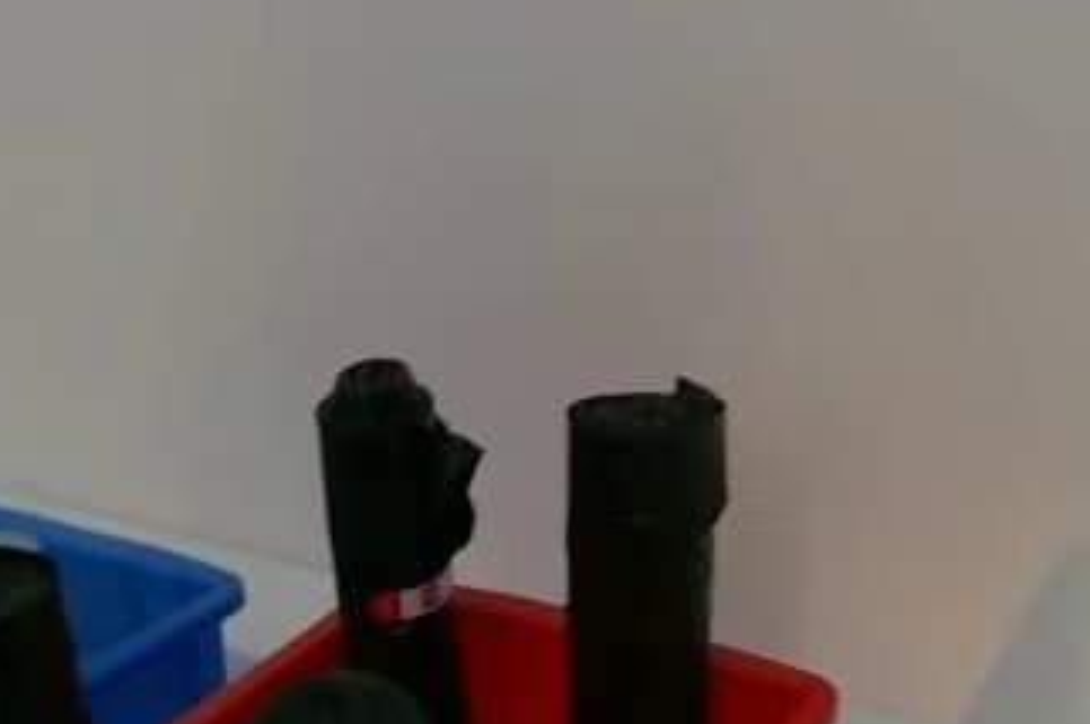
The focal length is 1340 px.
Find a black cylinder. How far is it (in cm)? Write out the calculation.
Location: (648, 455)
Edge pixels: (570, 636), (709, 636)
Apparent size = 709 - 570 = 139 px
Physical size ≈ 4.2 cm
Distance = focal length * physical size / apparent size = 1340 * 4.2 / 139 = 40.5 cm
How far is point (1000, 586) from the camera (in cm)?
50.0
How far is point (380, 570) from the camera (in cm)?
41.9
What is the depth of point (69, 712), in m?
0.288
